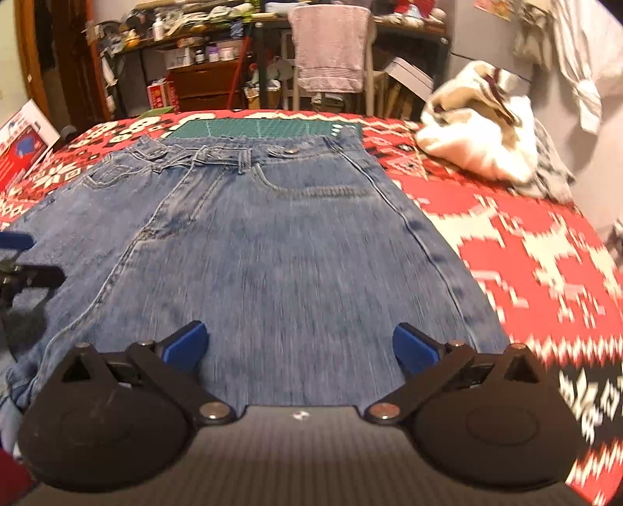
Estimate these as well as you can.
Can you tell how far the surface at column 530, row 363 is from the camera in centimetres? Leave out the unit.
6.4
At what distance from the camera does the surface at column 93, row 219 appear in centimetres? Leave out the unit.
22.8
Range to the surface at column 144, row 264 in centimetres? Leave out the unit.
18.4
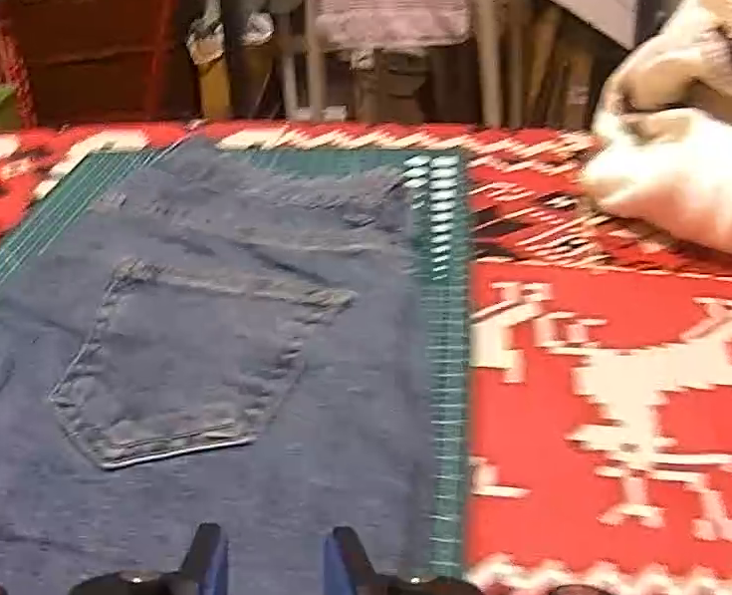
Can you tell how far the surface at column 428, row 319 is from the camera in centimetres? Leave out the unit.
35.6
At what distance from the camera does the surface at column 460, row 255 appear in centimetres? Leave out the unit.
40.6
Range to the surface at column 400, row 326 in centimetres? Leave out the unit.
32.5
